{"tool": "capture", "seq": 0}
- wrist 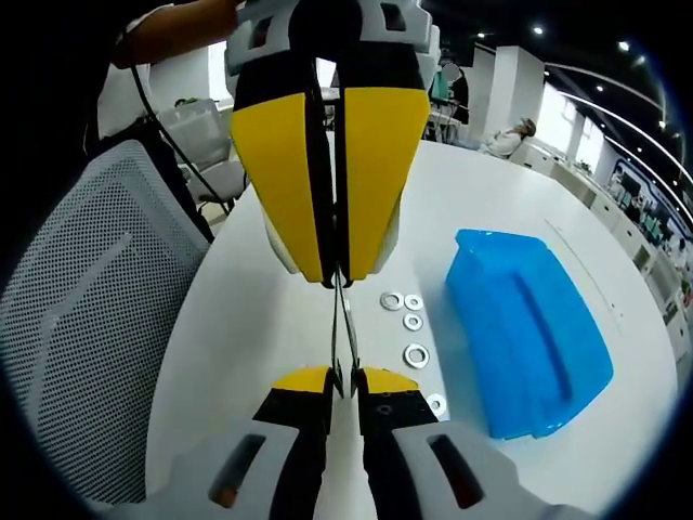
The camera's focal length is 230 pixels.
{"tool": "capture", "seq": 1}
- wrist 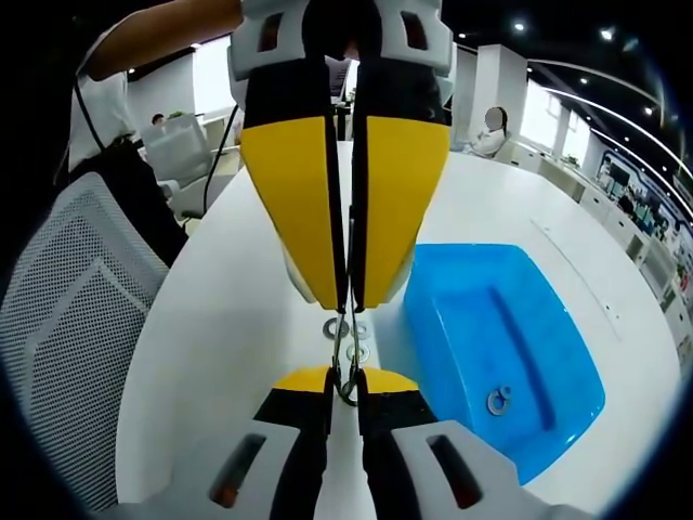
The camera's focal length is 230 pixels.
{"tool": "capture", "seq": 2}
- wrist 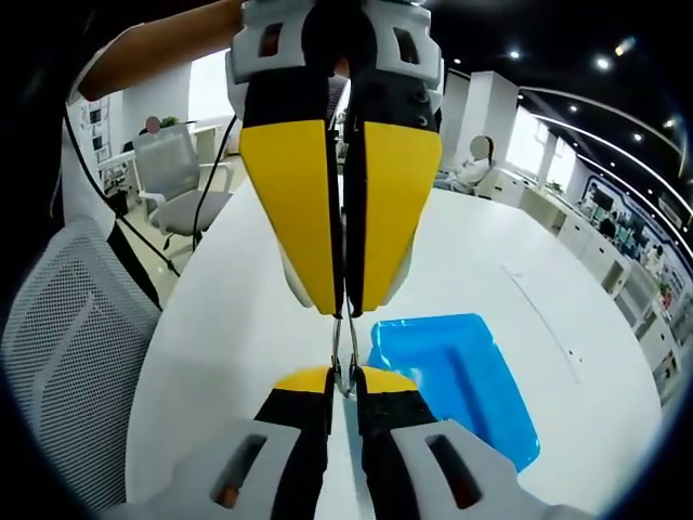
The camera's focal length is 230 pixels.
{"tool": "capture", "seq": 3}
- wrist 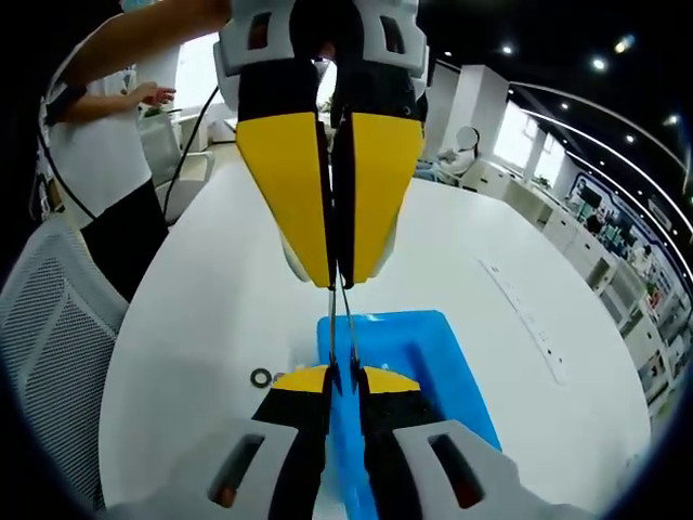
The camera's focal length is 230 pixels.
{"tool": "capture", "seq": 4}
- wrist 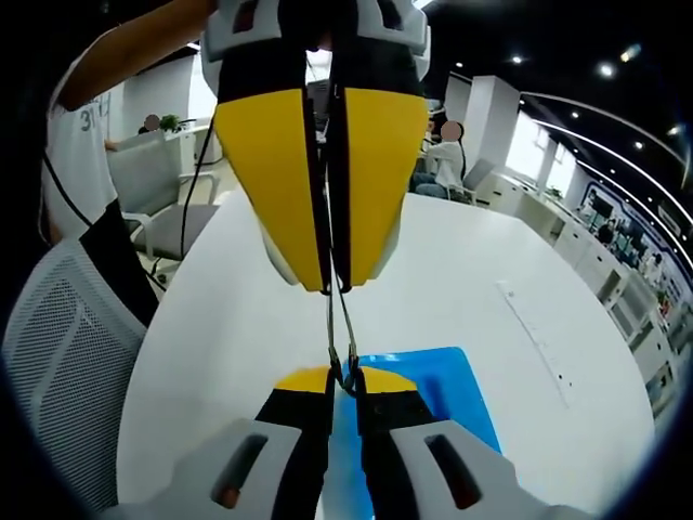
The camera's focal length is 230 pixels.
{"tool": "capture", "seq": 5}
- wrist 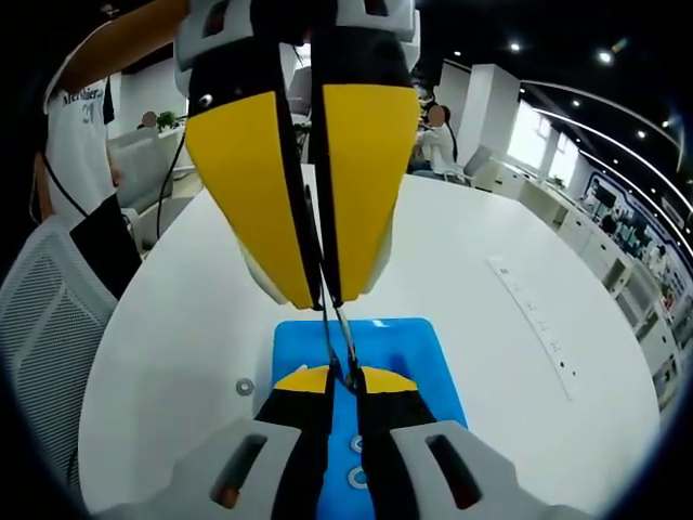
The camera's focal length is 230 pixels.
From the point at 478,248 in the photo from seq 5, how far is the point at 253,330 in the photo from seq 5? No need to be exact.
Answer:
41 centimeters
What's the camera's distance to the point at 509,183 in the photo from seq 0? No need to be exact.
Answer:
46 centimeters
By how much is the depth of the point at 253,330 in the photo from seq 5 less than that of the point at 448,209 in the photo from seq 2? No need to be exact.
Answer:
40 centimeters
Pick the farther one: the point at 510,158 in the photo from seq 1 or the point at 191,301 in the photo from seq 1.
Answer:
the point at 510,158 in the photo from seq 1
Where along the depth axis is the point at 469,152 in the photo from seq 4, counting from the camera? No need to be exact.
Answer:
339 centimeters
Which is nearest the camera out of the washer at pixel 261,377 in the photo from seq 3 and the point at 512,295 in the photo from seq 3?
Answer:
the washer at pixel 261,377 in the photo from seq 3
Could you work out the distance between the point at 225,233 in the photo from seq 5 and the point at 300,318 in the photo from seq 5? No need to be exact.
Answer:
20 centimeters
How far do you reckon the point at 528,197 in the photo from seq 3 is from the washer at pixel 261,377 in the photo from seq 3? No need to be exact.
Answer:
324 centimeters
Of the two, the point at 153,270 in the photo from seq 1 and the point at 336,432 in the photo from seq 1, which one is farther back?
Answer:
the point at 153,270 in the photo from seq 1
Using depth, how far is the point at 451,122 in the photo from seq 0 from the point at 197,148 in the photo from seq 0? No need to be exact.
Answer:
227 centimeters
